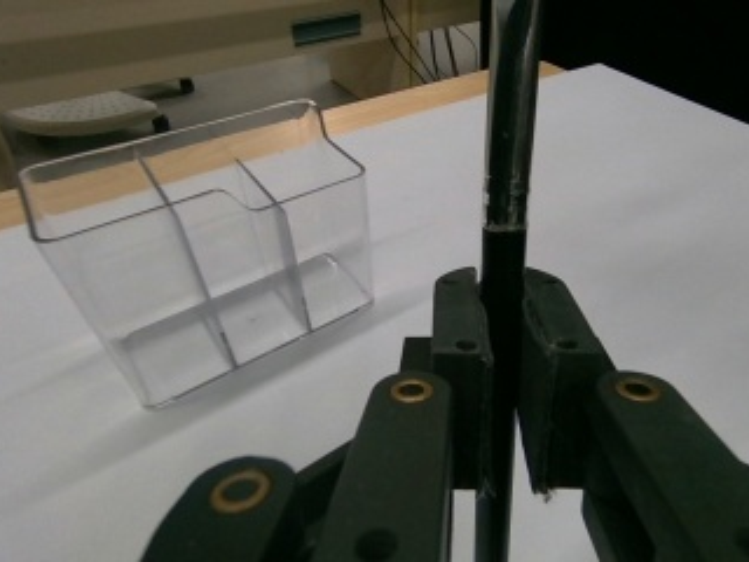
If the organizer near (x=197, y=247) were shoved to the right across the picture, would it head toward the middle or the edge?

the middle

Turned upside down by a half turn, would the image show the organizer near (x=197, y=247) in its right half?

yes

